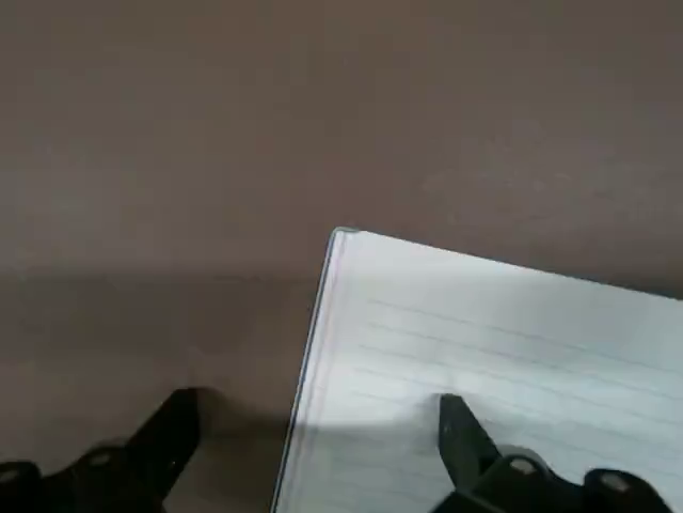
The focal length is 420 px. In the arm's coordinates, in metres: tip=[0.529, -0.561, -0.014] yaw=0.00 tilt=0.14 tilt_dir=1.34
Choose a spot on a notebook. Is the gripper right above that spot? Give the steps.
Notebook: pixel (566, 366)
Spot straight below the gripper: (321, 396)
Gap right in the picture ≈ 0.083 m
Gap up in the picture ≈ 0.016 m
Picture right, in the arm's axes = (cos(yaw), sin(yaw)) = (cos(0.00), sin(0.00)) = (1.000, 0.000)
Picture up, in the arm's axes = (-sin(yaw), cos(yaw)) = (0.000, 1.000)
Move = gap right × picture right + gap up × picture up = 0.083 × (1.000, 0.000) + 0.016 × (0.000, 1.000) = (0.083, 0.016) m
Goal = tip + move = (0.529, -0.561) + (0.083, 0.016) = (0.612, -0.545) m
Length of the move = √(0.083² + 0.016²) = 0.085 m
Lined up (within 0.02 m)? 0.085 ≥ 0.02, so no
